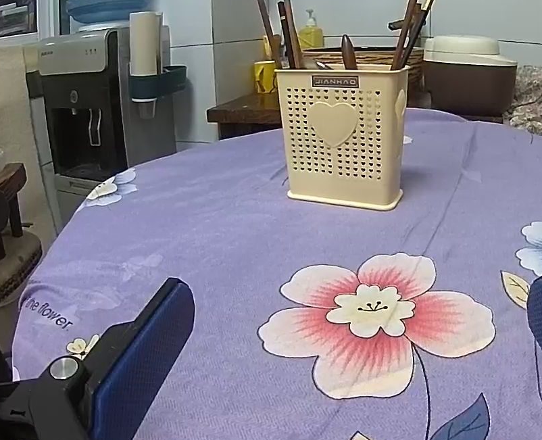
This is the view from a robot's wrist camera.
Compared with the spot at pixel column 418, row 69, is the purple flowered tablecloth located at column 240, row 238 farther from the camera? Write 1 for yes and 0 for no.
0

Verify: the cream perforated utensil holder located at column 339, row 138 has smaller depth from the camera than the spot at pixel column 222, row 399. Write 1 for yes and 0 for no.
0

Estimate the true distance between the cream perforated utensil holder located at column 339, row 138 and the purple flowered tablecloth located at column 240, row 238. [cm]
approx. 15.0 centimeters

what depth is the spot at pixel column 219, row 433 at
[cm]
approx. 21.3 centimeters

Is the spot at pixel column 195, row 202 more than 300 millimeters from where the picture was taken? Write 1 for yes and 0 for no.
1

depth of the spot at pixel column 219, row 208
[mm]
approx. 490 millimeters

